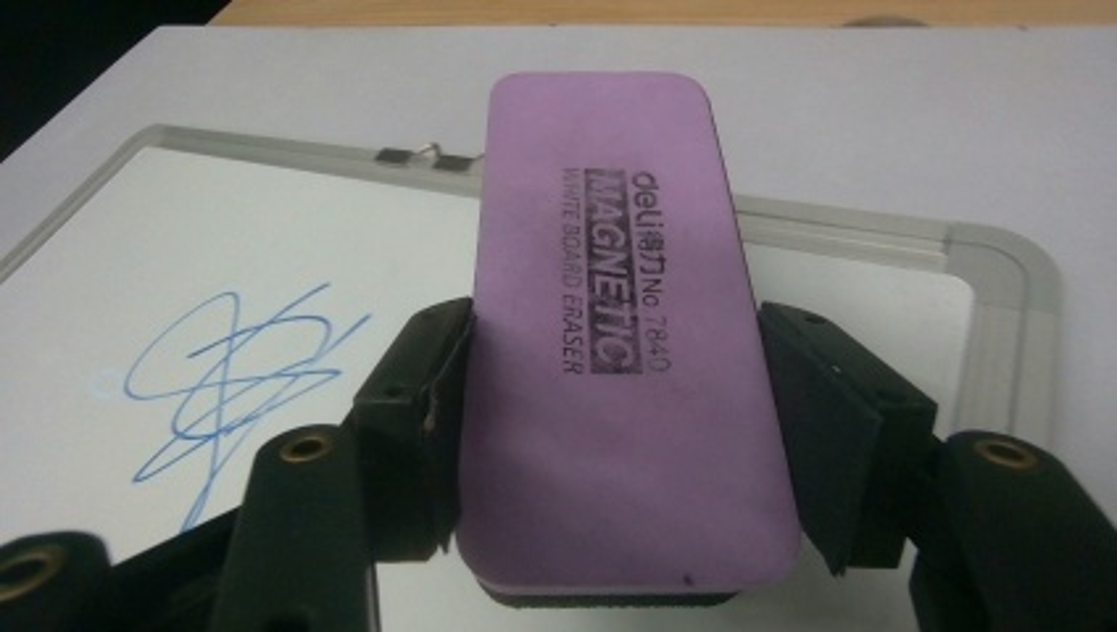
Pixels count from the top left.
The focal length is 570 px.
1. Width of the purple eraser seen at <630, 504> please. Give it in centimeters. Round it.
5 centimeters
